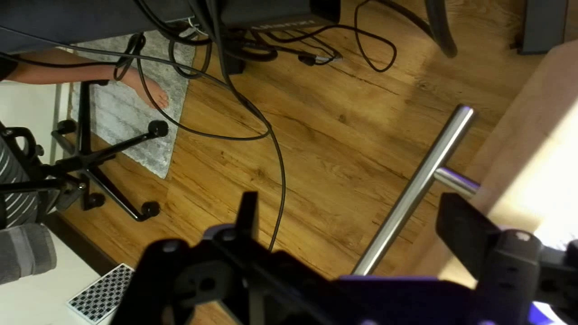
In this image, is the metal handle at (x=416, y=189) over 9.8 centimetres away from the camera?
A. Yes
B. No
A

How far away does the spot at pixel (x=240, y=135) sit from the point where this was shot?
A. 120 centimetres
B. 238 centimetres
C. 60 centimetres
A

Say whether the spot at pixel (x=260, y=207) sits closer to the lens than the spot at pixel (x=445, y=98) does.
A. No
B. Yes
A

